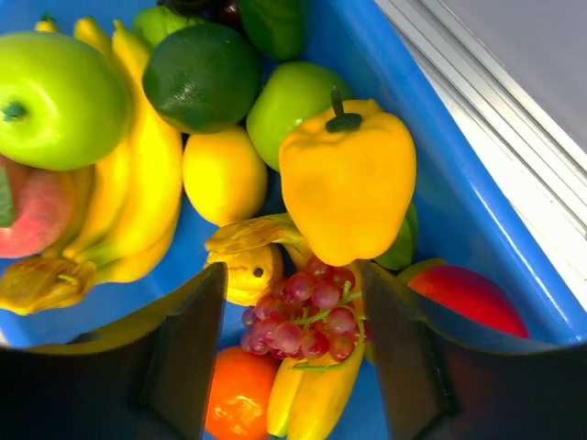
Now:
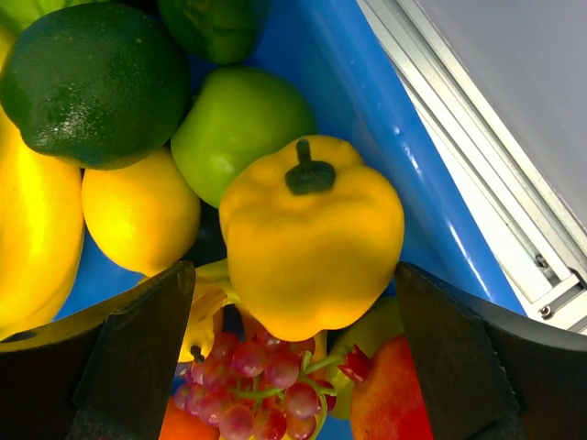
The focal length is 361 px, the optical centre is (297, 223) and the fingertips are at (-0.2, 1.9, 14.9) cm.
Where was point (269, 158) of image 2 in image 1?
[314, 117]
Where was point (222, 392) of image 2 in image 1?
[278, 317]
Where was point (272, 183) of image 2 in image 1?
[316, 131]
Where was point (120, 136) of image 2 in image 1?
[213, 103]
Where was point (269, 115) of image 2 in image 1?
[316, 92]
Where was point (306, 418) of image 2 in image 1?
[345, 333]
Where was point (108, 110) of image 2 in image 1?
[206, 84]
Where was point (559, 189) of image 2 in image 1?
out of view
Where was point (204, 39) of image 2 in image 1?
[268, 30]
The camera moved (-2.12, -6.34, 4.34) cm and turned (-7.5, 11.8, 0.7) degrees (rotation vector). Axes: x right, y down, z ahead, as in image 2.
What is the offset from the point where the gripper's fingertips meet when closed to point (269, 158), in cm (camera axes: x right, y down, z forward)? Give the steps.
Match in image 1: (314, 117)
Lens distortion: small
Without the rotation = (314, 117) rotated by (7.5, -11.8, -0.7) degrees = (236, 62)
Shift in y = 62 - 158 = -96 px
Pixels from centre = 62 - 223 = -161 px
Depth = (focal length × move down - pixels from centre × move ahead) / shift = (361 × (-6.34) - (-161) × 4.34) / (-96) = (-2288.74 - (-698.74)) / (-96) = -1590 / (-96) = 16.6 cm
Right of the camera = (x - centre x) × depth / focal length = (269 - 297) × 16.6 / 361 = -1.3 cm
Down from the camera = (y - centre y) × depth / focal length = (158 - 223) × 16.6 / 361 = -3.0 cm
From the fingertips = (right, down, depth) - fingertips = (-1.3, -3.0, 16.6) - (-0.2, 1.9, 14.9) = (-1.1, -4.9, 1.7) cm
Between the fingers? no
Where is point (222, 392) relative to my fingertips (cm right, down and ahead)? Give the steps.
Match in image 1: (278, 317)
Lens distortion: small
Without the rotation = (278, 317) rotated by (7.5, -11.8, -0.7) degrees = (204, 271)
Shift in y = 271 - 392 = -121 px
Pixels from centre = 271 - 223 = 48 px
Depth = (focal length × move down - pixels from centre × move ahead) / shift = (361 × (-6.34) - 48 × 4.34) / (-121) = (-2288.74 - 208.32) / (-121) = -2497.06 / (-121) = 20.6 cm
Right of the camera = (x - centre x) × depth / focal length = (222 - 297) × 20.6 / 361 = -4.3 cm
Down from the camera = (y - centre y) × depth / focal length = (392 - 223) × 20.6 / 361 = 9.6 cm
From the fingertips = (right, down, depth) - fingertips = (-4.3, 9.6, 20.6) - (-0.2, 1.9, 14.9) = (-4.1, 7.7, 5.7) cm
Between the fingers? no
